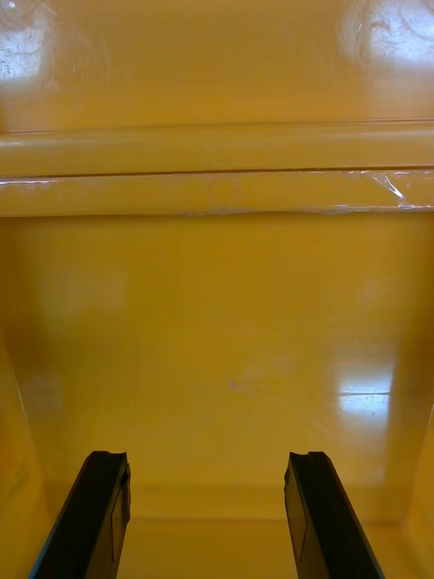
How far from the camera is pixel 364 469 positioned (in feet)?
0.905

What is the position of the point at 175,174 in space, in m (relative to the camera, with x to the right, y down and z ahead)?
(-0.013, -0.045, 0.139)

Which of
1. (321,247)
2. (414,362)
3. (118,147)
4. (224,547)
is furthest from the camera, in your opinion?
(224,547)

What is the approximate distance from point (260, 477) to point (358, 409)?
0.312 ft

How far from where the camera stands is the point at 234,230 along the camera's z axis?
0.210m

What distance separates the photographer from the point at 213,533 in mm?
295

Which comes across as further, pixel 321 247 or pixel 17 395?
pixel 17 395

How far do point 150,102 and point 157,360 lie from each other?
0.158 metres

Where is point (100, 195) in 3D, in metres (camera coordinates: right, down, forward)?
(-0.043, -0.037, 0.142)

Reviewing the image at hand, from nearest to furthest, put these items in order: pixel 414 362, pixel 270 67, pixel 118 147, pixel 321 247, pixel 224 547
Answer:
pixel 118 147 → pixel 270 67 → pixel 321 247 → pixel 414 362 → pixel 224 547

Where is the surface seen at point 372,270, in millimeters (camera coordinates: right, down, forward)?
(99, -12, 217)

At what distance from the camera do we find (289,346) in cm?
23.8

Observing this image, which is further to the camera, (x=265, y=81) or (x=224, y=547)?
(x=224, y=547)

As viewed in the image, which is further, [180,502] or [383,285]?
[180,502]

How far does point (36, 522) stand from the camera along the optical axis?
28.5 cm

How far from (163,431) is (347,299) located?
16.3cm

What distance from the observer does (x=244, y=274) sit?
220mm

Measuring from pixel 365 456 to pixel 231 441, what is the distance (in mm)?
104

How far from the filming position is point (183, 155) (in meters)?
0.136

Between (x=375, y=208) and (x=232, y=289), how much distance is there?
0.103m

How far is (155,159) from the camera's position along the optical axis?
137mm

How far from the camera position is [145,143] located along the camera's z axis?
13.5 centimetres

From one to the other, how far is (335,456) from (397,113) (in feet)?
0.778
